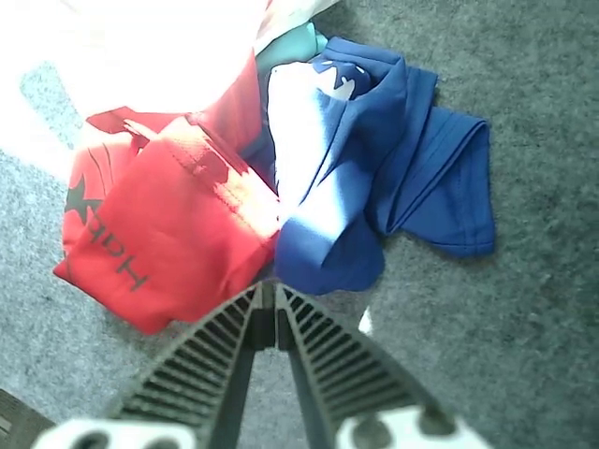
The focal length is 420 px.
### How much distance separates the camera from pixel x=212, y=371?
~9.2 cm.

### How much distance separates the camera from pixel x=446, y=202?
~26.7 cm.

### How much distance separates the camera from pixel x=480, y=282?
~27.1 cm.

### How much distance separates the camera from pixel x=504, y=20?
~28.1 cm.

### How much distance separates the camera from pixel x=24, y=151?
~33.5 cm.

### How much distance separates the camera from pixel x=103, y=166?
~25.3 cm.

